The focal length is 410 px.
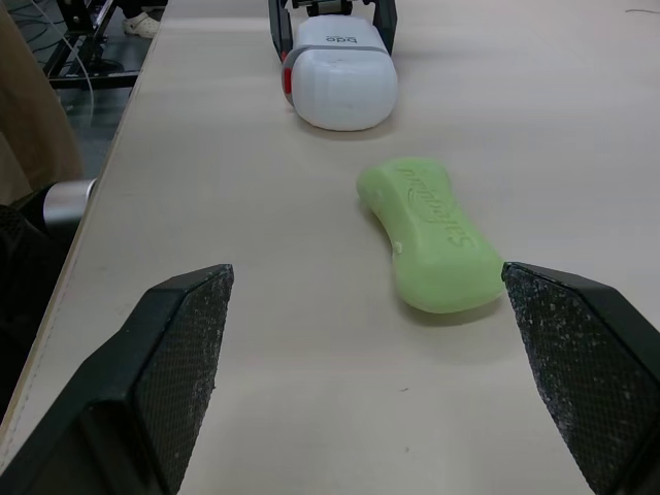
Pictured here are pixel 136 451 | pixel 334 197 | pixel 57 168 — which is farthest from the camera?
pixel 57 168

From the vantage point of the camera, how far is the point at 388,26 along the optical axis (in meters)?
0.293

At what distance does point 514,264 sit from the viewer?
10.2 centimetres

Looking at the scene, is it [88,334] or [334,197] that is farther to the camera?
[334,197]

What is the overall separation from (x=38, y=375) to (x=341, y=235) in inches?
5.28

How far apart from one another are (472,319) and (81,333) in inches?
6.18

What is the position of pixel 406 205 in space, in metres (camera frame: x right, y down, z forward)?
(0.032, -0.018, 0.178)

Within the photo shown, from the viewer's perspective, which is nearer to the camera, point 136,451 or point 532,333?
point 136,451

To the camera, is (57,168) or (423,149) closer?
(423,149)

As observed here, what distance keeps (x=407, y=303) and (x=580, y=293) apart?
0.100m

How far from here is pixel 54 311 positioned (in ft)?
0.540

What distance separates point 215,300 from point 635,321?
81mm

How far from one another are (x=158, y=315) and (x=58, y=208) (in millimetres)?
326

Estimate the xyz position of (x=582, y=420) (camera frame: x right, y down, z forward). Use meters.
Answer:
(0.045, 0.032, 0.073)

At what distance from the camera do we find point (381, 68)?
247 mm

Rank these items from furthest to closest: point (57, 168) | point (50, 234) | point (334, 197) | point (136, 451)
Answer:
point (57, 168) → point (50, 234) → point (334, 197) → point (136, 451)

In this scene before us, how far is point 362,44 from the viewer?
0.260 meters

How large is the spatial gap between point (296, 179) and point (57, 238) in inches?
8.92

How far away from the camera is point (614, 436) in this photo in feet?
0.212

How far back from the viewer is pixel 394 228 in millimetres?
178

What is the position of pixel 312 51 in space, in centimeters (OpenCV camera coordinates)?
(-1.3, -12.1, 25.0)

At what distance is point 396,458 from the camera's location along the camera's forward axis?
0.121 m

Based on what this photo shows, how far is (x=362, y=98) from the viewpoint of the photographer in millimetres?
246
